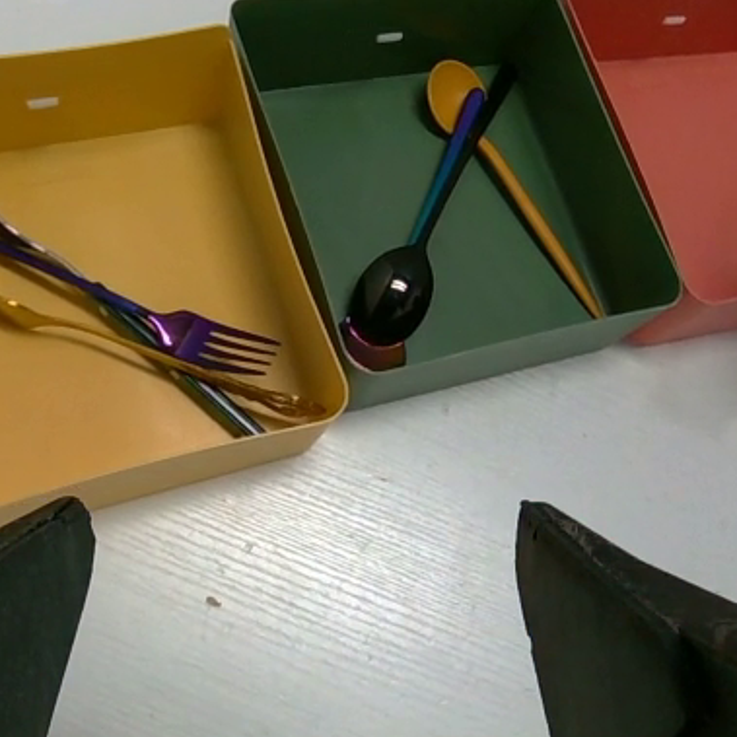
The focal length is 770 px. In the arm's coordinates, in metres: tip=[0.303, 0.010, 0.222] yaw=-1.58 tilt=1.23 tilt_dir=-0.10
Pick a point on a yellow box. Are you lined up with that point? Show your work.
Yellow box: pixel (115, 150)
Spot straight below the gripper: (204, 617)
Gap right in the picture ≈ -0.060 m
Gap up in the picture ≈ 0.236 m
Picture right, in the arm's axes = (cos(yaw), sin(yaw)) = (cos(-1.58), sin(-1.58)) = (-0.009, -1.000)
Picture up, in the arm's axes = (-sin(yaw), cos(yaw)) = (1.000, -0.009)
Move = gap right × picture right + gap up × picture up = -0.060 × (-0.009, -1.000) + 0.236 × (1.000, -0.009) = (0.237, 0.058) m
Goal = tip + move = (0.303, 0.010) + (0.237, 0.058) = (0.540, 0.068) m
Length of the move = √(0.237² + 0.058²) = 0.244 m
Lined up (within 0.02 m)? 0.244 ≥ 0.02, so no
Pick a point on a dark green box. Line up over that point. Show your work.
Dark green box: pixel (352, 142)
Spot straight below the gripper: (204, 617)
Gap right in the picture ≈ 0.068 m
Gap up in the picture ≈ 0.262 m
Picture right, in the arm's axes = (cos(yaw), sin(yaw)) = (cos(-1.58), sin(-1.58)) = (-0.009, -1.000)
Picture up, in the arm's axes = (-sin(yaw), cos(yaw)) = (1.000, -0.009)
Move = gap right × picture right + gap up × picture up = 0.068 × (-0.009, -1.000) + 0.262 × (1.000, -0.009) = (0.261, -0.070) m
Goal = tip + move = (0.303, 0.010) + (0.261, -0.070) = (0.564, -0.060) m
Length of the move = √(0.261² + (-0.070)²) = 0.270 m
Already lined up (within 0.02 m)? 0.270 ≥ 0.02, so no
